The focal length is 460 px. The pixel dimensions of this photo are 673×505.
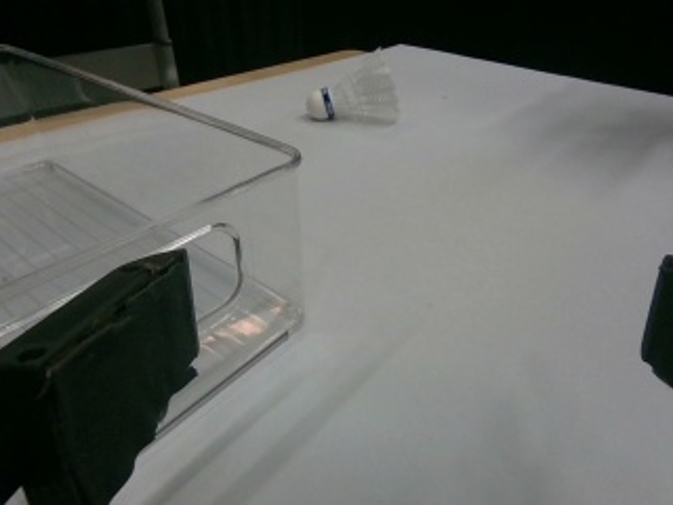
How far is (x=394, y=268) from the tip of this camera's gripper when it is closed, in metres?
0.126

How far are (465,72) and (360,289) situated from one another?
43.3cm

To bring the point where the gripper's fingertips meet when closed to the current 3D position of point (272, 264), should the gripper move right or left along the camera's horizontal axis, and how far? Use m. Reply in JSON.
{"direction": "left", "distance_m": 0.044}

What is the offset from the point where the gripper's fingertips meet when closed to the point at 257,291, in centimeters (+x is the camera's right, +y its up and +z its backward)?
(-4.9, -0.8, -6.3)

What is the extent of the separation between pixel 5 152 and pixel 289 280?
26.2 centimetres

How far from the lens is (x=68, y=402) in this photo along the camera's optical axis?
0.058 metres

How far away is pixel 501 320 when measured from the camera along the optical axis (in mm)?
205

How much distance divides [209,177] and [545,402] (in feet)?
0.559

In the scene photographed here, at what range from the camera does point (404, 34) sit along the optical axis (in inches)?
31.23

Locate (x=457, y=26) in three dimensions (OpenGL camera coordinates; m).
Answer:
(0.196, 0.366, -0.718)

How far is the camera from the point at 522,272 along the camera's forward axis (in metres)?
0.235

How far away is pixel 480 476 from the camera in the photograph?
0.482ft

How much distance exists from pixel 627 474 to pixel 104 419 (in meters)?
0.163

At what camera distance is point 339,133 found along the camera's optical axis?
390mm

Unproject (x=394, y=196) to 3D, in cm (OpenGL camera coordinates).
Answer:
(3.9, 3.7, -30.0)

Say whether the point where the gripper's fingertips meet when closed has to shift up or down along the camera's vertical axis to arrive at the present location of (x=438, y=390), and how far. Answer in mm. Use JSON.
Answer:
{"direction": "down", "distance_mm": 47}

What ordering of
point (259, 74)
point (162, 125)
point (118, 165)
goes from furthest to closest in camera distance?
point (259, 74)
point (118, 165)
point (162, 125)

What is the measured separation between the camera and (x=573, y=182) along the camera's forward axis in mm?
321

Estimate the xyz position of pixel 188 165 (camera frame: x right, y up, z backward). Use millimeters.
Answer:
(-68, 41, -218)

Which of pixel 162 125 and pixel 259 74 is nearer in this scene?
pixel 162 125

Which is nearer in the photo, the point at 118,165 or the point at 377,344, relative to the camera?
the point at 377,344

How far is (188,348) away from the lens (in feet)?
0.282

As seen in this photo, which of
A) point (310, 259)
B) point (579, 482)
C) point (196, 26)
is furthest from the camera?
point (196, 26)

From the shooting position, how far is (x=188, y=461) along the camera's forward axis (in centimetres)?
15.3

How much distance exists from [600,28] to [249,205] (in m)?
0.632

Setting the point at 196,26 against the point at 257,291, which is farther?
the point at 196,26
